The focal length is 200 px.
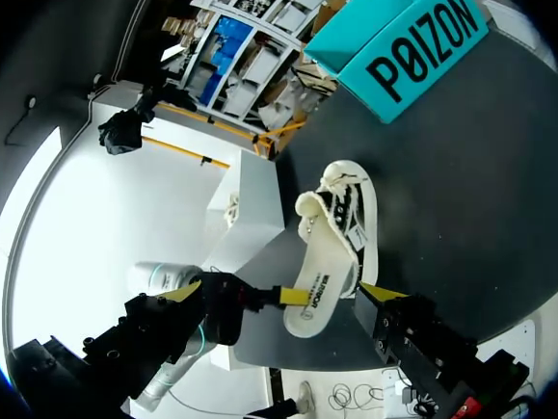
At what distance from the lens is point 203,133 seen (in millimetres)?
2124

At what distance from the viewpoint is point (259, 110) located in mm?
2446

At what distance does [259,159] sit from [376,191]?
452mm

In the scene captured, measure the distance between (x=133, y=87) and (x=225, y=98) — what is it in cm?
131.3

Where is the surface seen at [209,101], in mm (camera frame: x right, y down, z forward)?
(-818, -1276, 2061)

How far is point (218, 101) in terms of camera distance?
2333mm

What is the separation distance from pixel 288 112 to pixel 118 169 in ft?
6.767

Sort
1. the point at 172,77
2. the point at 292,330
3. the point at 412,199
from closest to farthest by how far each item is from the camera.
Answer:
the point at 292,330
the point at 412,199
the point at 172,77

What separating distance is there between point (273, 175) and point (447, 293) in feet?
1.974

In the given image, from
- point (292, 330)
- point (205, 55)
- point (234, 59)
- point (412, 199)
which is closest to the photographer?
point (292, 330)

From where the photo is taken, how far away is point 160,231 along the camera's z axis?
1512mm

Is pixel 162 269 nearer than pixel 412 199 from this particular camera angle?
No

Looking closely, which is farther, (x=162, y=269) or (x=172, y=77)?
(x=172, y=77)

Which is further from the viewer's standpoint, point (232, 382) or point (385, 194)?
point (232, 382)

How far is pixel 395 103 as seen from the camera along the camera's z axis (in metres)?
0.302

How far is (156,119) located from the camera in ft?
6.043

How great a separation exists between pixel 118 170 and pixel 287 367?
204.4 cm

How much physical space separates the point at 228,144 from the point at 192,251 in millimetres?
1313

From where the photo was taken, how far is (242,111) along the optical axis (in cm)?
223.6

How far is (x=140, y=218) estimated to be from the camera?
57.07 inches

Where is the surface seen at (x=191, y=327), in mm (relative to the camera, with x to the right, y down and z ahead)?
(-45, 59, 84)

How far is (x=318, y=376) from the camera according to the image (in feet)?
3.537

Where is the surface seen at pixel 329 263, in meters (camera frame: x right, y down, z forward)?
(0.069, 0.074, 0.269)
